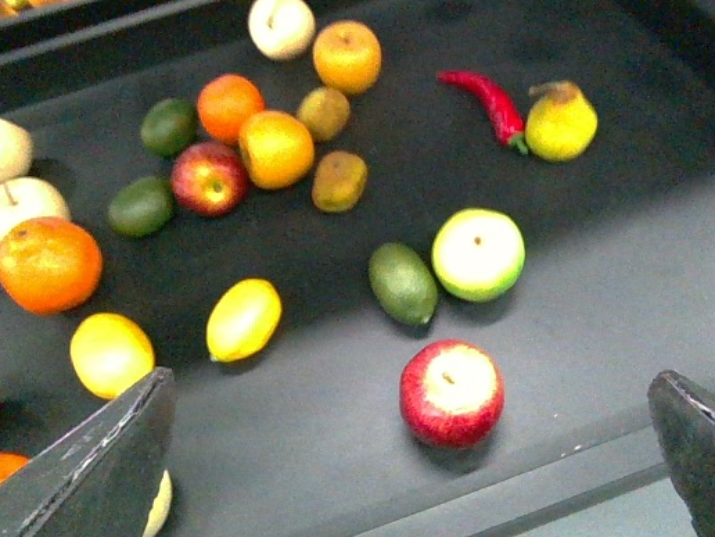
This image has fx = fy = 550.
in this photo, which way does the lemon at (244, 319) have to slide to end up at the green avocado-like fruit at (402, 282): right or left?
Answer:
Right
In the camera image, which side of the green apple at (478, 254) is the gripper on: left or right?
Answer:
Left
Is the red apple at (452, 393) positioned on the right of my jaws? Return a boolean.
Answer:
True
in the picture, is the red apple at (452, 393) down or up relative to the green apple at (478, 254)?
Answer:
Down
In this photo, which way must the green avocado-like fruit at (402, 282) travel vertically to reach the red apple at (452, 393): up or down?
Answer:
Down
